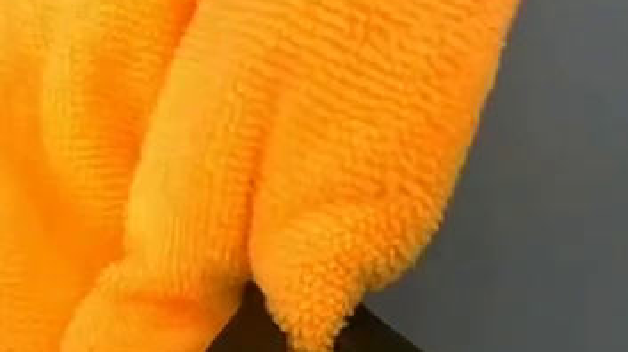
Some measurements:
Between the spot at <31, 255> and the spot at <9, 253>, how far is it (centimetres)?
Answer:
Approx. 0.4 cm.
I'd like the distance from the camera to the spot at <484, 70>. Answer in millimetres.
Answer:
Approx. 96 mm.
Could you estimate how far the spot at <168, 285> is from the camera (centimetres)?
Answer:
Approx. 9.6 cm.
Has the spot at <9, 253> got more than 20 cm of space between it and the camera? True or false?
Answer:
False.
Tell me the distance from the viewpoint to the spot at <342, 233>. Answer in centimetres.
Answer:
Approx. 8.8 cm.
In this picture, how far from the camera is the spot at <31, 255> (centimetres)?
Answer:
Approx. 10.8 cm.
